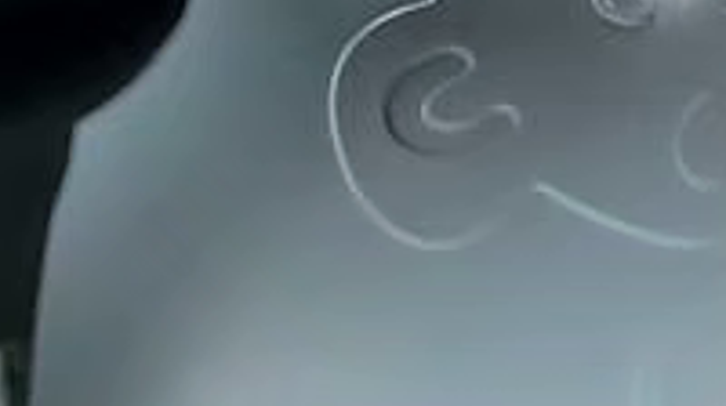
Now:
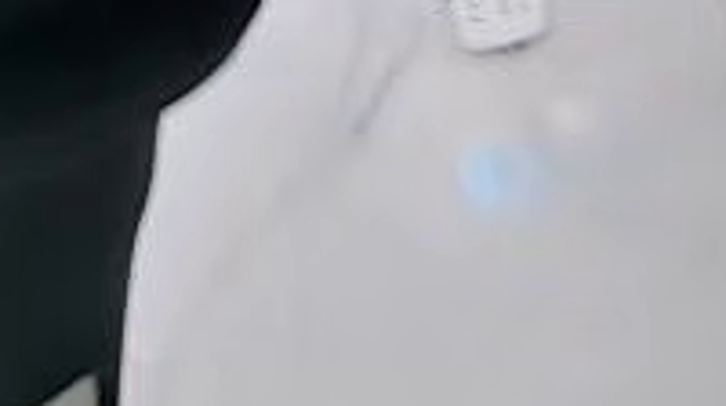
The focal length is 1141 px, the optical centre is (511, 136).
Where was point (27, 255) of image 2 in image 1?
on the gripper
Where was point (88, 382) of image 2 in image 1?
on the gripper
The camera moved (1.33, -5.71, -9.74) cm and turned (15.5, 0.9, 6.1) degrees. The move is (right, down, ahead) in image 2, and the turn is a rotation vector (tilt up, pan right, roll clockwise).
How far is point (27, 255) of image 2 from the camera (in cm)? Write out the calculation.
Match in image 1: it moves with the camera, so can't triangulate
Estimated depth ≈ 6.6 cm
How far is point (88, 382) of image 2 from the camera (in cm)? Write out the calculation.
Match in image 1: it moves with the camera, so can't triangulate
Estimated depth ≈ 7.4 cm
